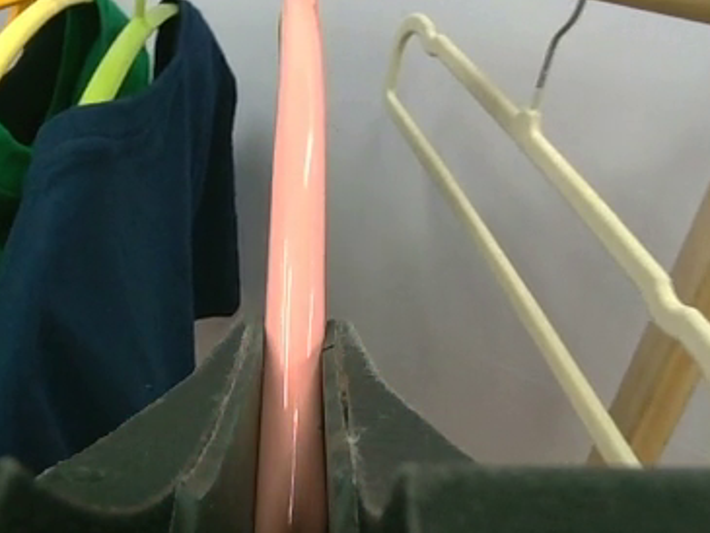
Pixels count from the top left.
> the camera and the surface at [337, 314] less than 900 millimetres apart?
yes
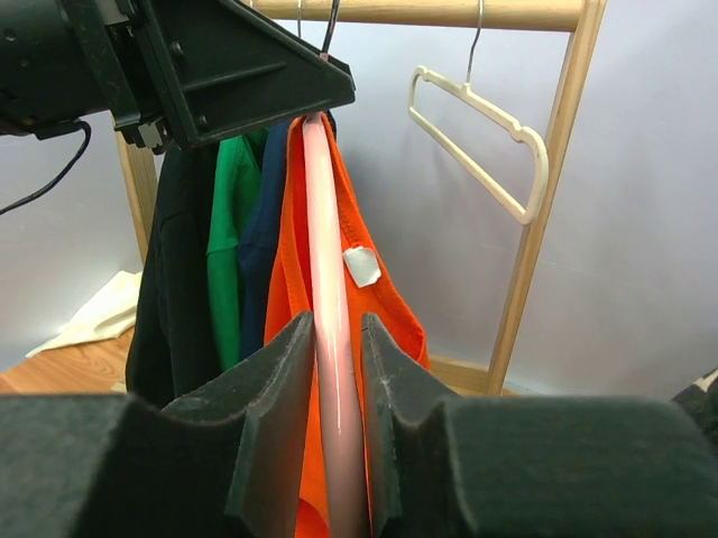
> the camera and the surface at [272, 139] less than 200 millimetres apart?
no
